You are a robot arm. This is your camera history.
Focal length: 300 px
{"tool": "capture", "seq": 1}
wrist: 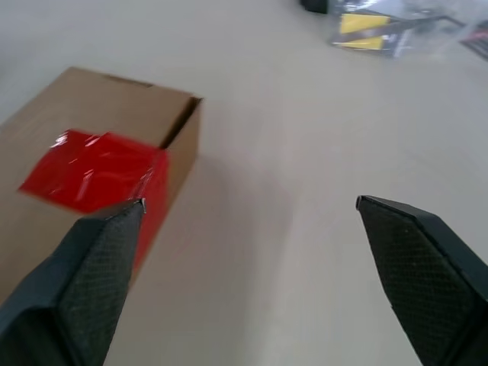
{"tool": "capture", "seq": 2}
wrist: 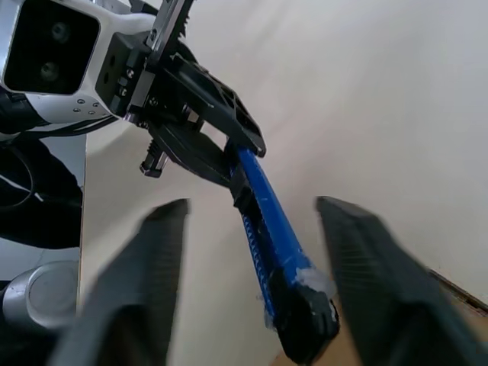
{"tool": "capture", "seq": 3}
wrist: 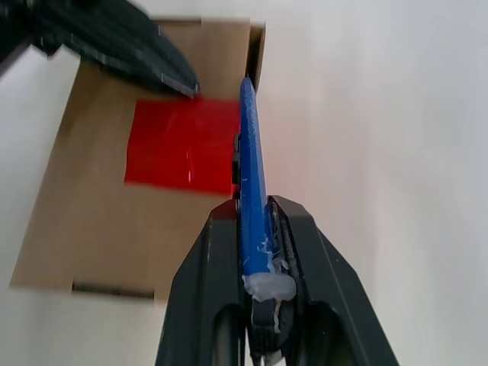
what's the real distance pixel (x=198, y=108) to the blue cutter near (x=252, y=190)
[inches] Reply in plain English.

About 3.0 in, straight-line.

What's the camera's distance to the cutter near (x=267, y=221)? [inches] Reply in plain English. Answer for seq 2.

It's 3.5 in away.

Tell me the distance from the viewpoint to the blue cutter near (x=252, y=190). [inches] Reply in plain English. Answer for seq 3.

Estimated at 3.2 in.

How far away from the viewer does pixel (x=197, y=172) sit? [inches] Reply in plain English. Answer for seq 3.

Approximately 5.3 in.

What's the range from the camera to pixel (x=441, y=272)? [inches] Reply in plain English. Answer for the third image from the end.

It's roughly 2.5 in from the lens.

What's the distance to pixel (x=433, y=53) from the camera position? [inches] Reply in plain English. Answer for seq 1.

Looks like 14.5 in.

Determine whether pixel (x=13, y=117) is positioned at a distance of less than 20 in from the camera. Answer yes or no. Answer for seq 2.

Yes.

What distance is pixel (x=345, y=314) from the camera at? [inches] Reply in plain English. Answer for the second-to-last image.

Roughly 2.9 in from the viewpoint.

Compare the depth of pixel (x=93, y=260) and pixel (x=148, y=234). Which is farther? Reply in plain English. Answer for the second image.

The more distant is pixel (x=93, y=260).

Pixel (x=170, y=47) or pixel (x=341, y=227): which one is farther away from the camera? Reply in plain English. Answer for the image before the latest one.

Pixel (x=170, y=47), I'd say.

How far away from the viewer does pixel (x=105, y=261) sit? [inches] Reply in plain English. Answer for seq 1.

Roughly 2.7 in from the viewpoint.

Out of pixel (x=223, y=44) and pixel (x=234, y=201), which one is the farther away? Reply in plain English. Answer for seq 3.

Pixel (x=223, y=44) is further away.

